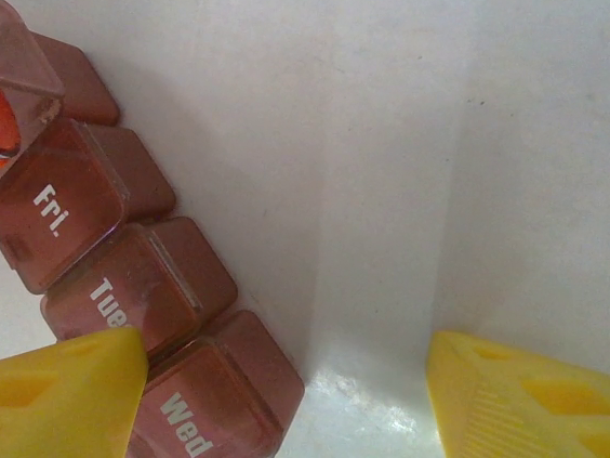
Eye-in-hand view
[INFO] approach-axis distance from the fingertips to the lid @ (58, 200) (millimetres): 17
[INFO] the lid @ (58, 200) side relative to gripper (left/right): left
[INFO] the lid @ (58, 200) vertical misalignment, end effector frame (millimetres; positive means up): 28
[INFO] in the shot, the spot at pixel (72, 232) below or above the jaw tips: above
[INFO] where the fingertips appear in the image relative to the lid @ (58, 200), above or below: below
